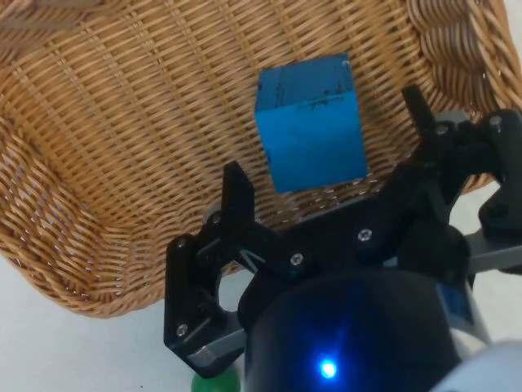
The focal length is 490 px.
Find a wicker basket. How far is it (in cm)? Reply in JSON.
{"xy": [123, 163], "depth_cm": 31.9}
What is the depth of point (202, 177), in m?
0.325
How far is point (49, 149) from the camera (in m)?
0.318
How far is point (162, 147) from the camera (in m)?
0.312
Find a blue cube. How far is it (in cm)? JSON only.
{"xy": [310, 123], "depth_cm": 23.9}
